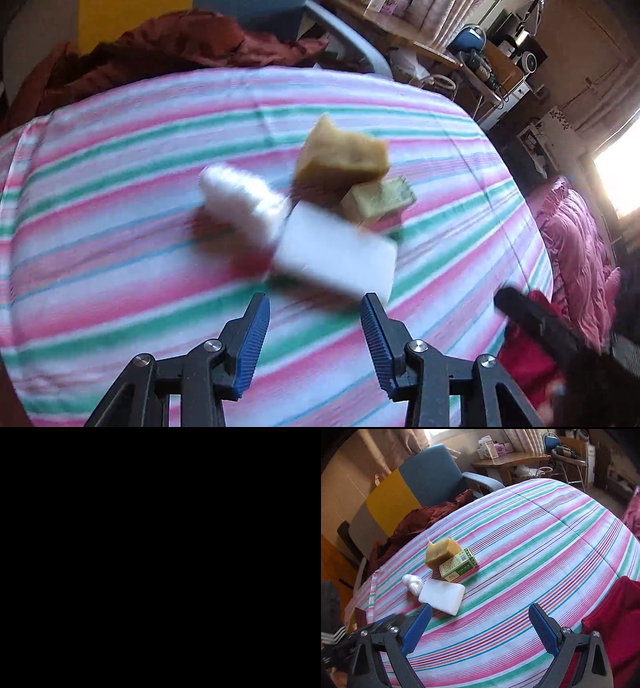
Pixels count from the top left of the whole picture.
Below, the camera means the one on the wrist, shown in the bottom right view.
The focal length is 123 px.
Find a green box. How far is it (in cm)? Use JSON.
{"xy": [458, 566], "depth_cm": 22.4}
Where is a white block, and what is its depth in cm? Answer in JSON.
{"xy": [442, 598], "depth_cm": 21.3}
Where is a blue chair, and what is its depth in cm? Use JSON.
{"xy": [433, 476], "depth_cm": 63.4}
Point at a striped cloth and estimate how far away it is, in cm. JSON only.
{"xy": [540, 540], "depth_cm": 22.5}
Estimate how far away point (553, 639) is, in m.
0.060
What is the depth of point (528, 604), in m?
0.174
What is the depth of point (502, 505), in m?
0.326
